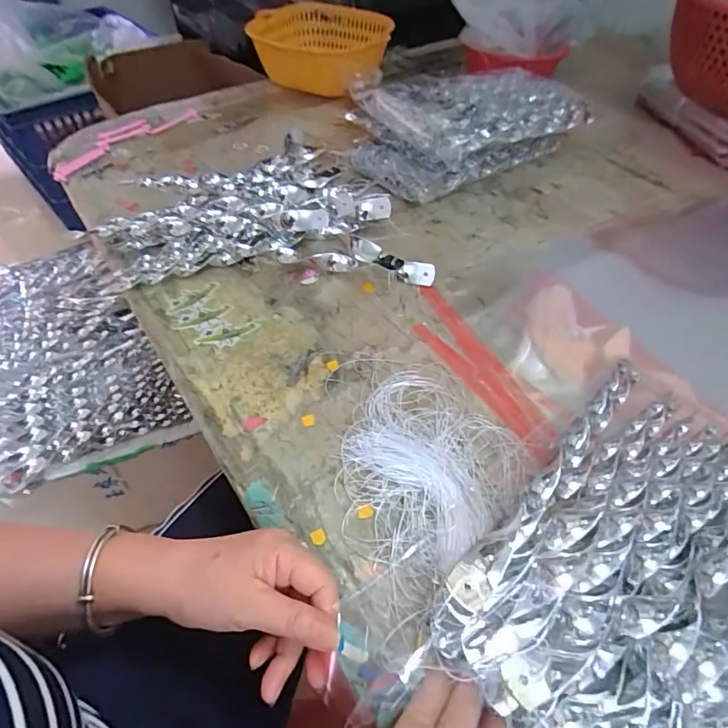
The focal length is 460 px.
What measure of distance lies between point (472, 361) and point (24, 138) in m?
1.619

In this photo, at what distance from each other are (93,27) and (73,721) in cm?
242.9

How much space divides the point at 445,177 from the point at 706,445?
16.91 inches

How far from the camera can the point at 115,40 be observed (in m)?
1.754

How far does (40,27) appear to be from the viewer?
1.755 metres

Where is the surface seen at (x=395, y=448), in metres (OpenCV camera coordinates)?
(0.026, 0.069, 0.382)

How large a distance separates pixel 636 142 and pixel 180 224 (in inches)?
29.62

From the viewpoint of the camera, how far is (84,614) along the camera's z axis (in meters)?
0.284

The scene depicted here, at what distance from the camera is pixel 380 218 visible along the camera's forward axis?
55.7 centimetres

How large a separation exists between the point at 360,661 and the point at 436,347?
0.271 m

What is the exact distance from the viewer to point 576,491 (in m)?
0.350

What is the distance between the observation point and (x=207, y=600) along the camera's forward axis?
10.96 inches

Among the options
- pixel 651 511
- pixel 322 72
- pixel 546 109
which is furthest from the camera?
pixel 322 72

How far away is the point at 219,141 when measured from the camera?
0.731m

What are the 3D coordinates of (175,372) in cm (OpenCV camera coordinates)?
(-17.8, 0.7, 44.3)

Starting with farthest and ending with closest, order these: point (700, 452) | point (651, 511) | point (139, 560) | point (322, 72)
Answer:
point (322, 72) > point (700, 452) > point (651, 511) > point (139, 560)

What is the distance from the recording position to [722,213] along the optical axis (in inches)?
24.51

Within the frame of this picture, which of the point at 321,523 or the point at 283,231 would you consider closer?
the point at 321,523

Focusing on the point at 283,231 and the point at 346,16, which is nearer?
the point at 283,231

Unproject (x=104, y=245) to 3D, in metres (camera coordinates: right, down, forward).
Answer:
(-0.309, -0.142, 0.553)

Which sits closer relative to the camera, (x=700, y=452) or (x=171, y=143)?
(x=700, y=452)

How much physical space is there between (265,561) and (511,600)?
0.502 feet

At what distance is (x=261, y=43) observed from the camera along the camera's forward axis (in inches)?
30.55
